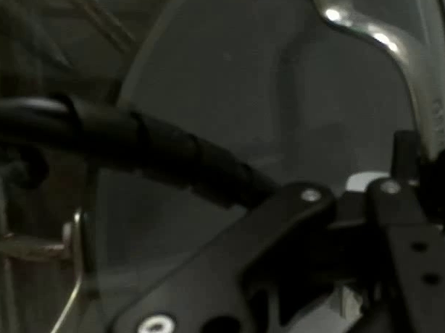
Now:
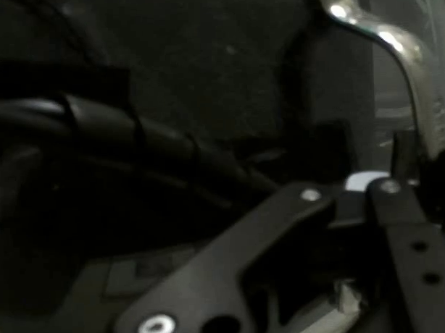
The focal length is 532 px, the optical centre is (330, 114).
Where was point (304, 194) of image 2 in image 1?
on the gripper
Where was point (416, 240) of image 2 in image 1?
on the gripper
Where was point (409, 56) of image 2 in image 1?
moved
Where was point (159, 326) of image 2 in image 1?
on the gripper
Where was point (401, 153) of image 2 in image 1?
on the gripper
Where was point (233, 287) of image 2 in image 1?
on the gripper
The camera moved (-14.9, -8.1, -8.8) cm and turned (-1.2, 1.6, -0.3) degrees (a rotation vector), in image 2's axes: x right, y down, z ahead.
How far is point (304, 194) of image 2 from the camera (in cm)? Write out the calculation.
In image 1: it moves with the camera, so can't triangulate
Depth ≈ 12.7 cm
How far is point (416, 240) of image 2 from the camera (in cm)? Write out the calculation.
In image 1: it moves with the camera, so can't triangulate
Depth ≈ 10.1 cm
